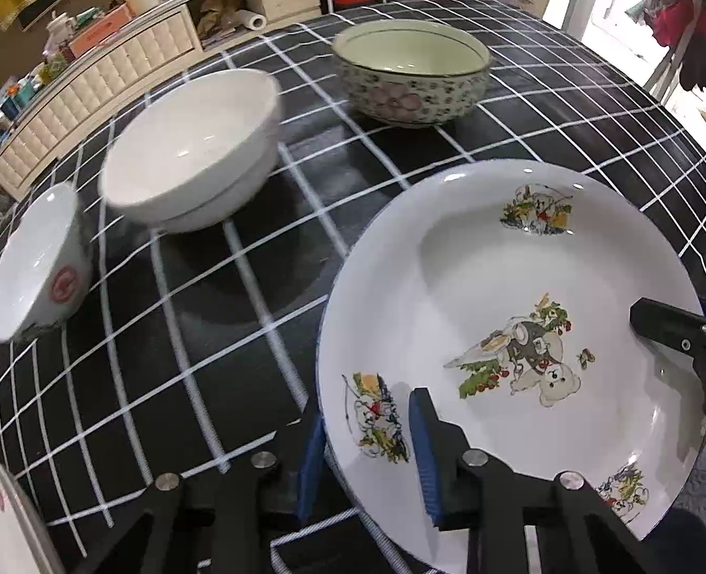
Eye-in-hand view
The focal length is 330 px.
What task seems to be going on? Picking up or placing dishware.
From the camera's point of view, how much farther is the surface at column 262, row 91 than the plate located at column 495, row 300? The gap is 0.9 in.
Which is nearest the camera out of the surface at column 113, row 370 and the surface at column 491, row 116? The surface at column 113, row 370, by the look of it.
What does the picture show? A gripper holds the rim of a white plate decorated with teddy bears, with several bowls nearby on a black surface with a white grid.
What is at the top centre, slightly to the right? It is a green bowl with a floral pattern on the outside.
